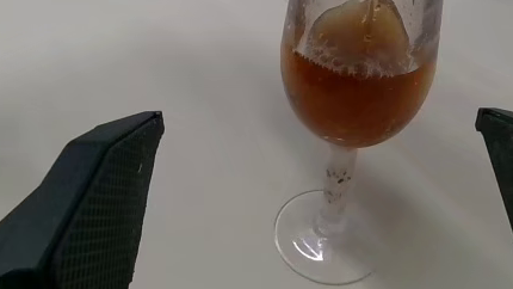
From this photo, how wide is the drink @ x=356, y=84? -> Approx. 6.0 centimeters.
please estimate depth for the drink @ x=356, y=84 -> Approx. 19.5 centimeters.
